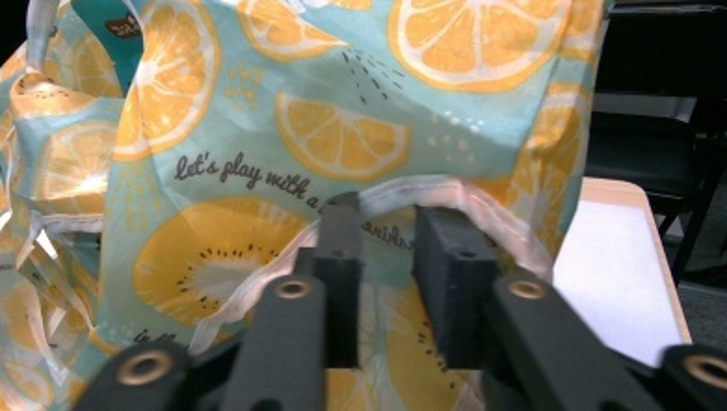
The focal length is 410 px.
Estimate the distance that separates the spot at <179, 194> and the bag at <331, 118>. Report lengths in inches.
1.7 inches
Depth estimate for the spot at <151, 71>, please. Report lengths in inches.
4.5 inches
I'm wondering how far the spot at <222, 43> is from the spot at <108, 77>. Report lengths in inches.
6.7 inches
Looking at this photo, what's the depth of the spot at <222, 43>? Report lengths in inches.
4.2 inches
How far off is the bag at <331, 118> from whoever took this picture? Report lengths in inches.
4.1 inches
Of the spot at <108, 77> and the spot at <488, 0>, which has the smaller depth?
The spot at <488, 0>
For the spot at <614, 192> and the spot at <179, 194>, which is farther from the camera?
The spot at <614, 192>
Where along the depth axis is the spot at <253, 132>, counting from the camera? Report lengths in inches.
4.1 inches
